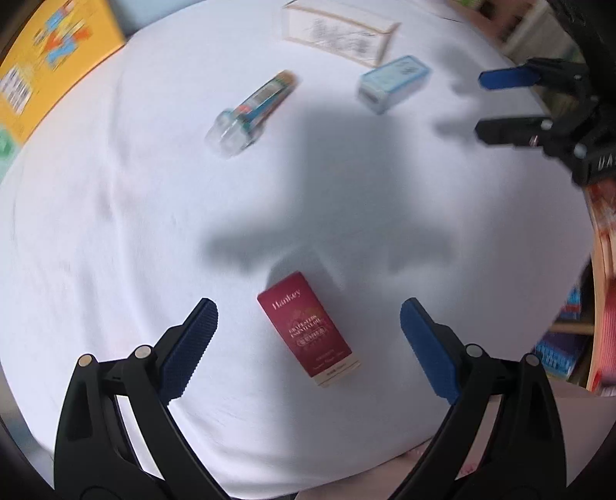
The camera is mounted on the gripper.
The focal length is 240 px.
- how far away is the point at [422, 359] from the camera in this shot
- 7.7 cm
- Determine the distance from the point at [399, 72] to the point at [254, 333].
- 24.0 cm
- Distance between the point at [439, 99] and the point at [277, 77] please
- 16.8 cm
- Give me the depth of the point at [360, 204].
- 16.4 cm
